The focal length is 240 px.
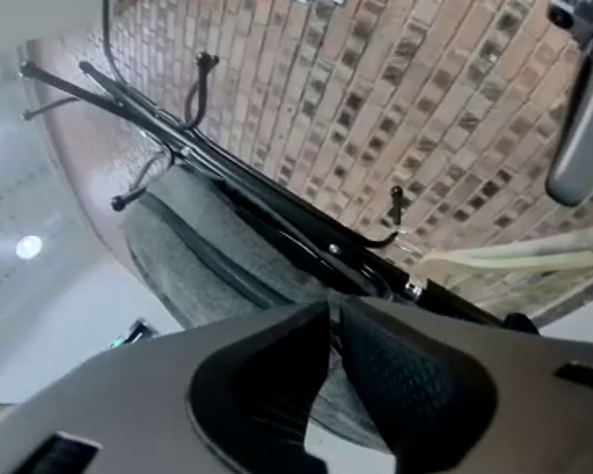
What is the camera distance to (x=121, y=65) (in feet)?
3.009

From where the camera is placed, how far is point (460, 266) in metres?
0.302

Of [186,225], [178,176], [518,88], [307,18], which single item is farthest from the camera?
[307,18]

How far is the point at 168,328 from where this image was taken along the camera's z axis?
383.7 cm

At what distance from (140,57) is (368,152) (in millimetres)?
1080

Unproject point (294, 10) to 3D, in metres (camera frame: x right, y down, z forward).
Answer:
(-0.025, -0.591, 0.478)

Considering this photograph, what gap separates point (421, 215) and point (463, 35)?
21.73 inches

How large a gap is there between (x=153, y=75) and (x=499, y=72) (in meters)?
1.266

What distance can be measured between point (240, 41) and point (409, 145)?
61.8cm

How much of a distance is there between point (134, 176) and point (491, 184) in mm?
2015

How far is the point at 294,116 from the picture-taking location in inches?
28.16

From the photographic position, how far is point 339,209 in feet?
2.932

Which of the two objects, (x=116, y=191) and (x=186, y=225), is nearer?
(x=186, y=225)

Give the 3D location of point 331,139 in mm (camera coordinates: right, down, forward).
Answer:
(106, -302, 710)

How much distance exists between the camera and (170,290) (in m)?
0.174

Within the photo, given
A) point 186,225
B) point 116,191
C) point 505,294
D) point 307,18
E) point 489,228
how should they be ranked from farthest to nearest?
point 116,191 > point 505,294 > point 489,228 > point 307,18 > point 186,225

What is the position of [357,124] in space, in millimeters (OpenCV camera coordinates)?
(173, -321, 637)

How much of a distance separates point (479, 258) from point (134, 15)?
1397 millimetres

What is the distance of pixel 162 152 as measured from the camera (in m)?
0.353

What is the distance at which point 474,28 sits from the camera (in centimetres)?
32.6

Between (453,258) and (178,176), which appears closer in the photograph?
(178,176)

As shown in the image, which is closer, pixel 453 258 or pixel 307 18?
pixel 453 258

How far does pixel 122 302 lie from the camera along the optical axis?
3705 mm
